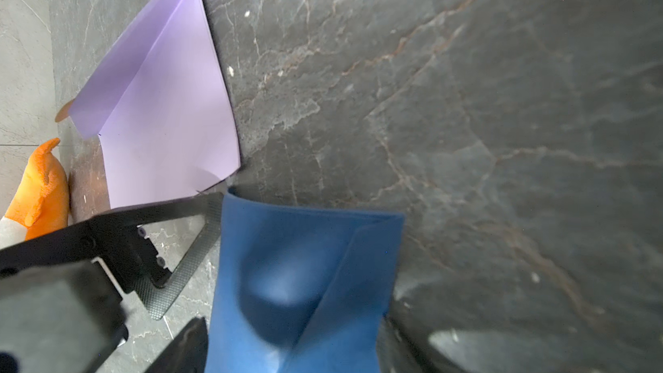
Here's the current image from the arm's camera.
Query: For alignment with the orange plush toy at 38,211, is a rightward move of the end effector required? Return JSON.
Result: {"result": false}
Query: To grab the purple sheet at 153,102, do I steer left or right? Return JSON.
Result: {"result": "left"}
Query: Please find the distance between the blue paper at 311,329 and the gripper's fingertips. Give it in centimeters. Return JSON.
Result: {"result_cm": 2.0}
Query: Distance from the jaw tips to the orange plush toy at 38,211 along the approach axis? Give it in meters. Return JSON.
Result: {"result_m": 0.232}
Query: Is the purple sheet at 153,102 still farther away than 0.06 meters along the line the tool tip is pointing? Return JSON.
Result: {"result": true}
